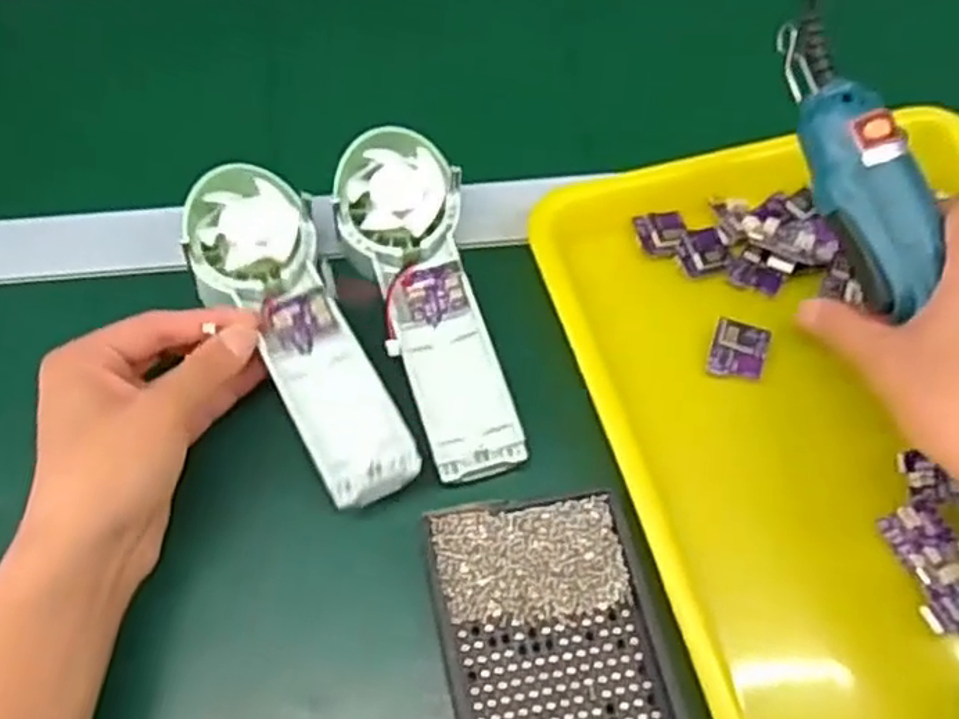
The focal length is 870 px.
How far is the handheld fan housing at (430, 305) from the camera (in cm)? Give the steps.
Edge pixels: (376, 127), (467, 483)
True size ≈ 18.2 cm
Size in pixels = √((467 − 376)² + (483 − 127)²) = 367 px
Depth = focal length × true size / size in pixels = 870 × 18.2 / 367 = 43.1 cm
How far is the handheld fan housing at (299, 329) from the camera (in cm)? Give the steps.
Edge pixels: (213, 169), (369, 507)
True size ≈ 17.6 cm
Size in pixels = √((369 − 213)² + (507 − 169)²) = 372 px
Depth = focal length × true size / size in pixels = 870 × 17.6 / 372 = 41.2 cm
